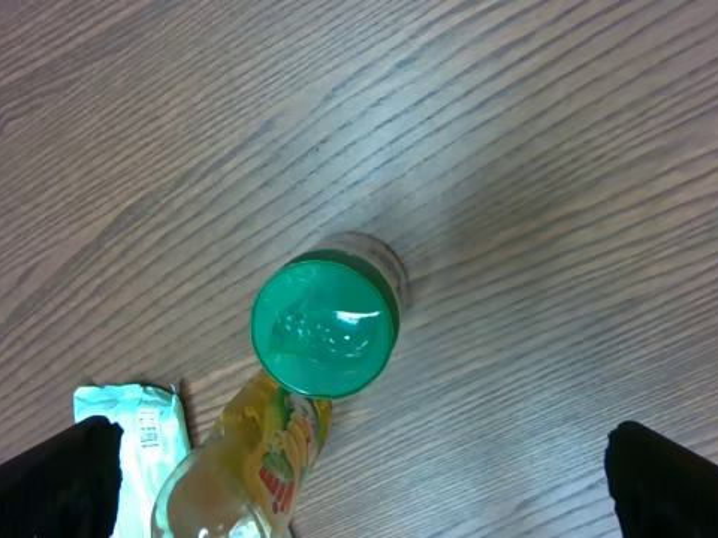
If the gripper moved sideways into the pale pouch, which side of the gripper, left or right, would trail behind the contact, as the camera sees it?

right

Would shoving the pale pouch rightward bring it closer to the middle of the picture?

yes

